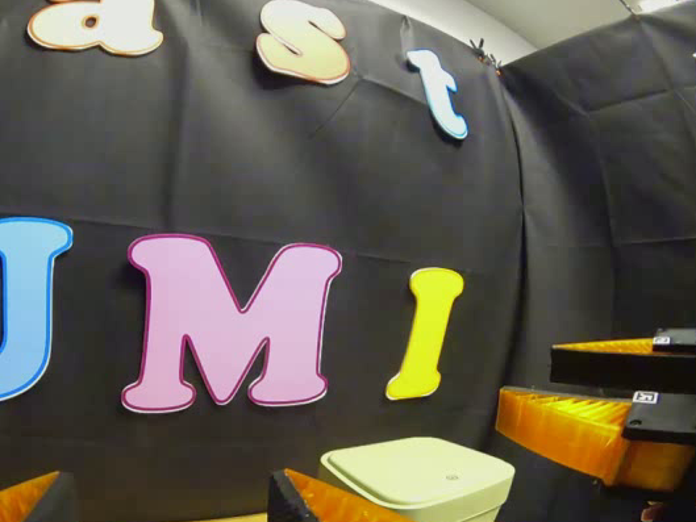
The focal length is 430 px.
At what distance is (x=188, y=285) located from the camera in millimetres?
596

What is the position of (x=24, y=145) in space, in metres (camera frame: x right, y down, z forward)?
(-0.453, -0.213, 0.465)

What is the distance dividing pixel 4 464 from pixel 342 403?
0.612 metres

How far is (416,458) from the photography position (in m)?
0.510

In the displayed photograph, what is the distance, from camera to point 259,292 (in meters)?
0.671

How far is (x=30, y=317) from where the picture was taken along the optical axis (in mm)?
442

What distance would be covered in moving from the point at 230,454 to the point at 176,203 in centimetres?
49.2

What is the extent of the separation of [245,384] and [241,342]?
0.087 metres

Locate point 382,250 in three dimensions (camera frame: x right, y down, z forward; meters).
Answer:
(0.068, -0.023, 0.822)

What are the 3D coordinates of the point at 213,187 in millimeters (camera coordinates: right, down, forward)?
(-208, -136, 639)

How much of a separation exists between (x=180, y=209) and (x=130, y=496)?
1.846 feet

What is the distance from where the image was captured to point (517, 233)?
3.552 ft

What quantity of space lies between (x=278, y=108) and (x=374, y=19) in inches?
18.98

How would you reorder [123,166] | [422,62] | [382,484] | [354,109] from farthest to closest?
1. [422,62]
2. [354,109]
3. [123,166]
4. [382,484]

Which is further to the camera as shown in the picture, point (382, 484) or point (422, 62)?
point (422, 62)

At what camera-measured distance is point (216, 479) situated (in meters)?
0.623

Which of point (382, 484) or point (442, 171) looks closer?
point (382, 484)

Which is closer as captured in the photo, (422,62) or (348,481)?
(348,481)

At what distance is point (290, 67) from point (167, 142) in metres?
0.332

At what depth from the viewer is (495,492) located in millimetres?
418

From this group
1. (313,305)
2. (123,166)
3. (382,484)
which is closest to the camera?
(382,484)

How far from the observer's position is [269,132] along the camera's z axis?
0.715m

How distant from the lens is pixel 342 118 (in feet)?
2.666
